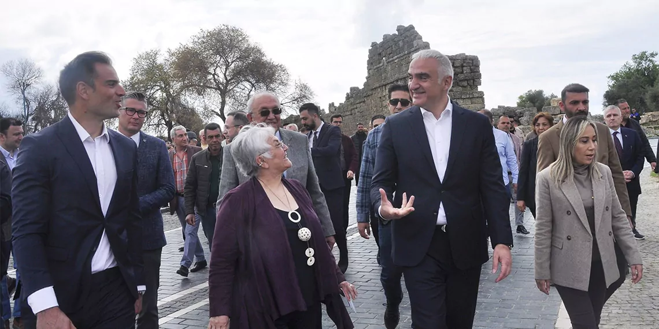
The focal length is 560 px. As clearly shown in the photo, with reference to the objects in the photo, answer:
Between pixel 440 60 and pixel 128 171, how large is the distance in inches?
82.1

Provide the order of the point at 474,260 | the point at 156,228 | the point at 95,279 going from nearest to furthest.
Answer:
the point at 95,279 → the point at 474,260 → the point at 156,228

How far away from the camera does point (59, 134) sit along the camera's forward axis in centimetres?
285

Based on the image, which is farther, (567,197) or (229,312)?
(567,197)

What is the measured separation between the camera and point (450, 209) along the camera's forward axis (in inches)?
137

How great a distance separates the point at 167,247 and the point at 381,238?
19.4 ft

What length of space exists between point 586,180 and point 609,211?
257 millimetres

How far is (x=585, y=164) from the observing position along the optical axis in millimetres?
3867

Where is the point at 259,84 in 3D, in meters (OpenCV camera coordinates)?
(-5.54, -6.37, 44.81)

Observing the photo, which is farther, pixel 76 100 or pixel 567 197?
pixel 567 197

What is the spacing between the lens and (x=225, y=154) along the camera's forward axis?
15.2 feet

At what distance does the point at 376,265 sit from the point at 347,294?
173 inches

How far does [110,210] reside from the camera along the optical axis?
296 cm

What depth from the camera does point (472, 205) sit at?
3.54m

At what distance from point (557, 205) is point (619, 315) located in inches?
77.9

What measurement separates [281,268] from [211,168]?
457cm

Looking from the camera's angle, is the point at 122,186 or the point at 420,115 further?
the point at 420,115

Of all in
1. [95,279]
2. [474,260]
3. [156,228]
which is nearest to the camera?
[95,279]

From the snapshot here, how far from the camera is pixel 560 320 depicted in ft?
16.3

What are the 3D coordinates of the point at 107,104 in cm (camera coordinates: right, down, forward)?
(-120, -32, 303)

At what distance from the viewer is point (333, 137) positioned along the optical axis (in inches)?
298

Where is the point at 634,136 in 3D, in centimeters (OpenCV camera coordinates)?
(442, -41, 816)

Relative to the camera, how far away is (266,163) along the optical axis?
133 inches
